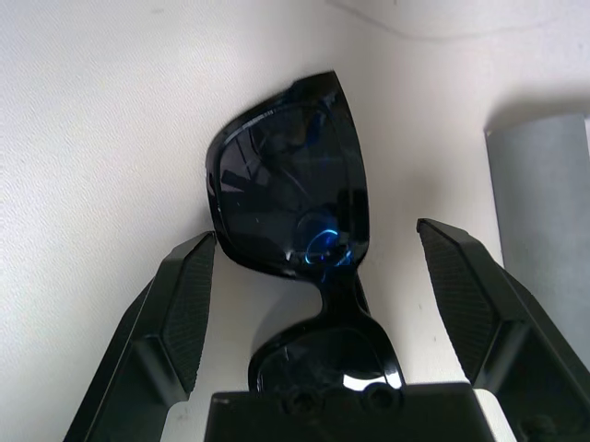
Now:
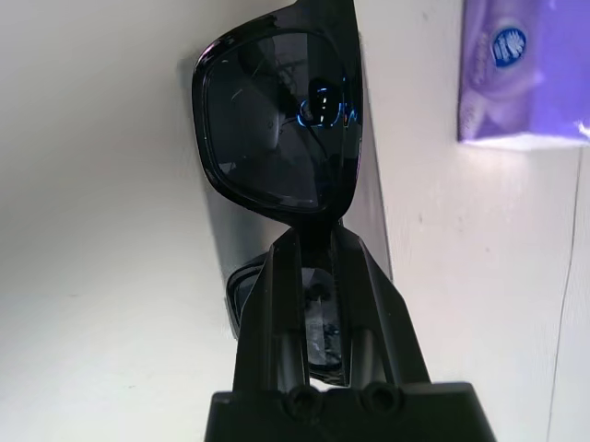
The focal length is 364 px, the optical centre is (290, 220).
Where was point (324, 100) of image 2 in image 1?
moved
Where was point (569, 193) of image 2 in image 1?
out of view
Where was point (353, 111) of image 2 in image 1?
moved
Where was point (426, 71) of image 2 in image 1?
out of view
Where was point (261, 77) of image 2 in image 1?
moved
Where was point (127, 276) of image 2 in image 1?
hidden
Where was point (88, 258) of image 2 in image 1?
hidden
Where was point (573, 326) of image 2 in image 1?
out of view
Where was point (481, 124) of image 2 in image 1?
out of view
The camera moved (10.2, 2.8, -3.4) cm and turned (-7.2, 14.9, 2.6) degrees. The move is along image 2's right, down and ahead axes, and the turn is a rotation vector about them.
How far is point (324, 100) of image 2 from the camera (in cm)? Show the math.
Match in image 1: it moved, so can't triangulate
Estimated depth ≈ 11.7 cm
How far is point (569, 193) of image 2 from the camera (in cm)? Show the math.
Match in image 1: out of view, so can't triangulate
Estimated depth ≈ 35.7 cm
